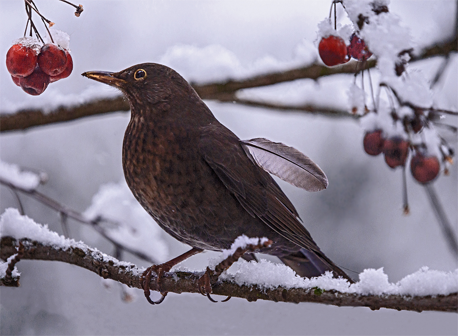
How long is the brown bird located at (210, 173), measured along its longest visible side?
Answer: Maybe 9.6 inches.
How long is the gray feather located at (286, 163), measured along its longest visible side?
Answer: Maybe 2.4 inches.
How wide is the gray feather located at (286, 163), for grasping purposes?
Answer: roughly 0.8 inches
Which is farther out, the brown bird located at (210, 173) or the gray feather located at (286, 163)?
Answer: Probably the brown bird.
